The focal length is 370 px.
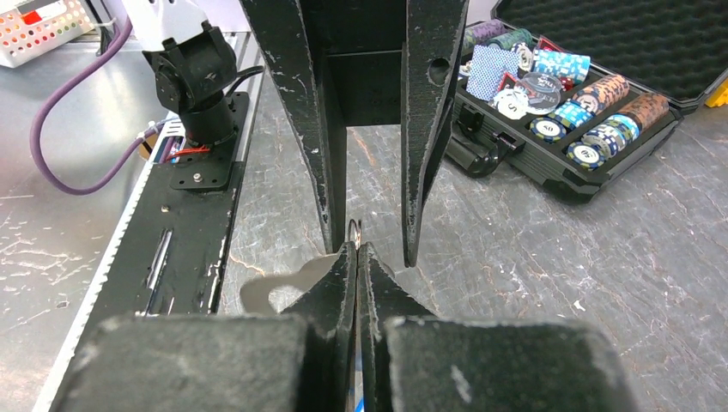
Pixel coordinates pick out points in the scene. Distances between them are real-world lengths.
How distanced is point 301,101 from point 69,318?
1.186ft

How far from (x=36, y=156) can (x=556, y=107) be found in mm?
568

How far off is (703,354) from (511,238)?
0.613ft

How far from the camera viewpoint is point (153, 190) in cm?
45.2

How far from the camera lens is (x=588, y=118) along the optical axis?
448 millimetres

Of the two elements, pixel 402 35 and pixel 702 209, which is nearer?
pixel 402 35

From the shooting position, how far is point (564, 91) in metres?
0.49

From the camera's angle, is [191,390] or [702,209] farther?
[702,209]

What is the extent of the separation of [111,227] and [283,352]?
1.565 feet

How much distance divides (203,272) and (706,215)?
22.24 inches

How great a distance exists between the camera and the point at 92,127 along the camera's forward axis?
53.5 centimetres

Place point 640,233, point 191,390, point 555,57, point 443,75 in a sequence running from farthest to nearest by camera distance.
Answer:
1. point 555,57
2. point 640,233
3. point 443,75
4. point 191,390

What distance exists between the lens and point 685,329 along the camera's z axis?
0.34 meters

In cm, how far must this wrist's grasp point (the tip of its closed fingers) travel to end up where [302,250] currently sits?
26.0

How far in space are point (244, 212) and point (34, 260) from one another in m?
0.22

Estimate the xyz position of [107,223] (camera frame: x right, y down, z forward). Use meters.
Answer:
(-0.292, 0.019, 0.422)

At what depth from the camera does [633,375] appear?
0.32 m

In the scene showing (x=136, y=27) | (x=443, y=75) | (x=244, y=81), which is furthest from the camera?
(x=244, y=81)

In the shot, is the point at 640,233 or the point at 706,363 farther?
the point at 640,233

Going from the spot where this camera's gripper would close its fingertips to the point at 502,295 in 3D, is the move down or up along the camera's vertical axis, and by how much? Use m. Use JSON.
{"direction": "down", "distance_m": 0.070}

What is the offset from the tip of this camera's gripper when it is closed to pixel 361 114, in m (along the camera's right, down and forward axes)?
(0.001, -0.065, 0.043)

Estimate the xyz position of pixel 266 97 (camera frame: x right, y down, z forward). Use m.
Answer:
(-0.148, -0.170, 0.574)

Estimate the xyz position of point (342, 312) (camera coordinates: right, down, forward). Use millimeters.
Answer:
(-4, 23, 79)

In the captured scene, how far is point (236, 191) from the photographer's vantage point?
0.45 metres

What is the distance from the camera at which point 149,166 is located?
18.89 inches

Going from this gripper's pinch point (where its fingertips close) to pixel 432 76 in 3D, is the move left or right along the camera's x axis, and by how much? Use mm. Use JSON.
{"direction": "right", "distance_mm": 27}

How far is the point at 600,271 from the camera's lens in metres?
0.38
